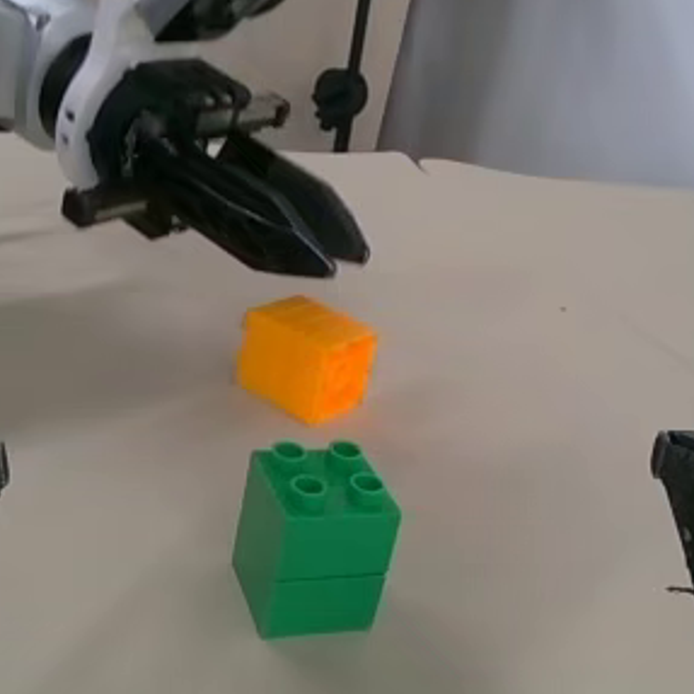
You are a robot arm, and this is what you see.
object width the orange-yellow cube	5.1 centimeters.
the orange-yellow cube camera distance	33.9 centimeters.
